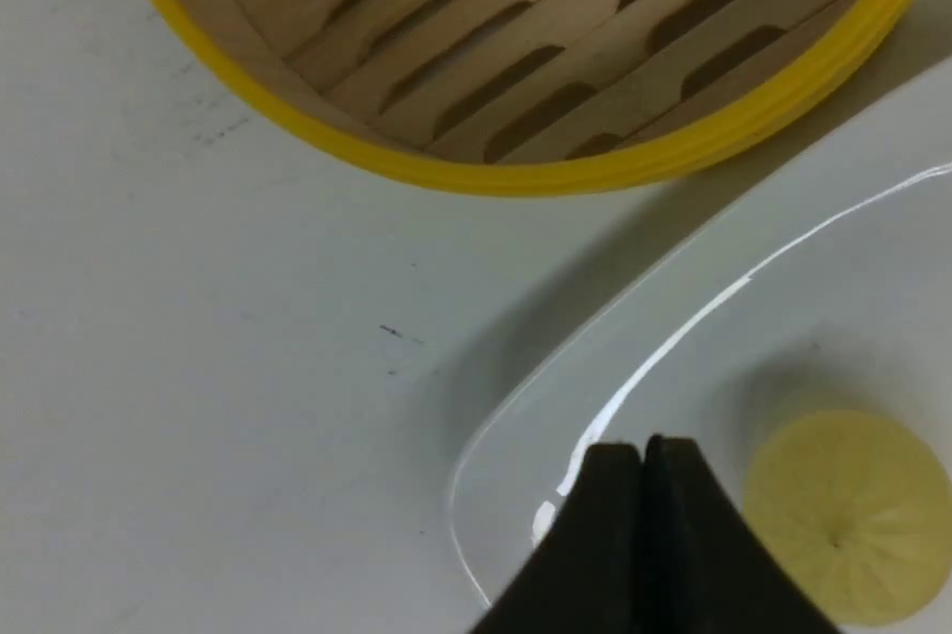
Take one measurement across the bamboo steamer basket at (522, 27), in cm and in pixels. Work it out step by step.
True span ~ 16.8 cm
Edge pixels: (172, 26), (891, 26)
Span in the image = 891 - 172 = 719 px
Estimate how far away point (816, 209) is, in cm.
26.1
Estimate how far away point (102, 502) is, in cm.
33.4
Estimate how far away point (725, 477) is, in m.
0.281
